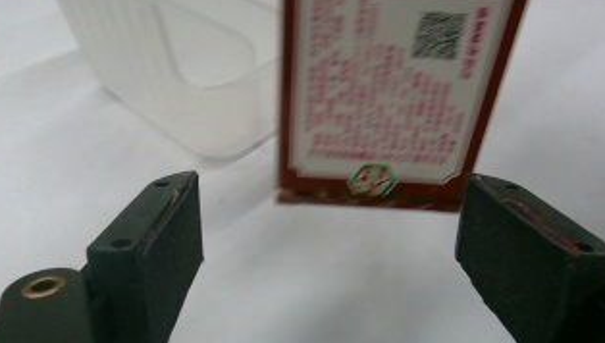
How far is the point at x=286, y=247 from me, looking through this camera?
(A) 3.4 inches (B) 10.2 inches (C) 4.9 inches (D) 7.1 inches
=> D
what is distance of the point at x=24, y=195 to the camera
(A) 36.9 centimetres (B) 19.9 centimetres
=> B
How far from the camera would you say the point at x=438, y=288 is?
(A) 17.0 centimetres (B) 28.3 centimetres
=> A
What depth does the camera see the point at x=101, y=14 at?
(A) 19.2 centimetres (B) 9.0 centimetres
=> A
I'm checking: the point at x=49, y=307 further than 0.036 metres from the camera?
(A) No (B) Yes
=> B
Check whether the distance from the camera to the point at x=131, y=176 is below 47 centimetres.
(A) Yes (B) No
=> A
